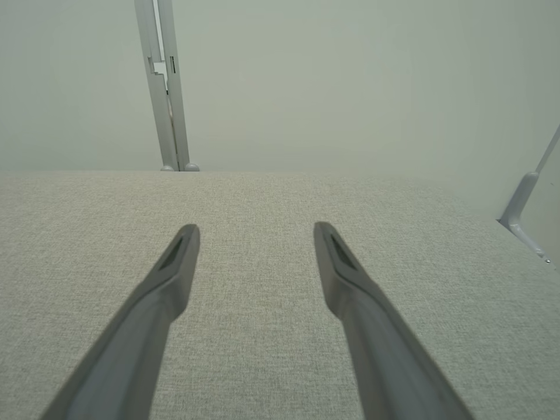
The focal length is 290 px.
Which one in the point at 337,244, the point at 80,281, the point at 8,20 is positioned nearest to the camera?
the point at 337,244

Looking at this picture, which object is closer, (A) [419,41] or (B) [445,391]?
(B) [445,391]

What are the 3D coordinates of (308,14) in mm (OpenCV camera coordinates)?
(61, -412, 605)

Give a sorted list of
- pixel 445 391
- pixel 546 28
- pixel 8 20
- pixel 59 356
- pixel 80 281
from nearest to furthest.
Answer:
1. pixel 445 391
2. pixel 59 356
3. pixel 80 281
4. pixel 8 20
5. pixel 546 28

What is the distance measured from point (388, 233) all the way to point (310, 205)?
3.61 inches

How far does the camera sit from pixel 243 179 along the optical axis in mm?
422

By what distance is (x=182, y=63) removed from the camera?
0.631 m

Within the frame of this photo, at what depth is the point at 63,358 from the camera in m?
0.173

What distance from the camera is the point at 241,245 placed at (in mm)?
282

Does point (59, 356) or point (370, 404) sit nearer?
point (370, 404)

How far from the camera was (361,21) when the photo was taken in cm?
62.2

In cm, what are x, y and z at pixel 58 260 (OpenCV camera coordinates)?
(-20.5, 4.7, 24.1)

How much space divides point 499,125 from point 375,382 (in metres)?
0.925

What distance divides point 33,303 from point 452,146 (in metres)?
0.911

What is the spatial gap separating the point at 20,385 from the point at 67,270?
3.89 inches

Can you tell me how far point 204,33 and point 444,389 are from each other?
71.6 centimetres

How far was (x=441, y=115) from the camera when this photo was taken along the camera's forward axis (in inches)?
29.51

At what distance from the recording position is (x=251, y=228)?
0.310m

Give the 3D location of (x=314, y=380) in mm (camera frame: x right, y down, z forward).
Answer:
(22, 110, 186)

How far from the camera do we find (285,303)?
23.1 centimetres

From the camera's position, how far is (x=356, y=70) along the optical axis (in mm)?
674

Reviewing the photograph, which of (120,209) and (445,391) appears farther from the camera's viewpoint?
(120,209)

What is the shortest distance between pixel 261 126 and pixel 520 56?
613 millimetres
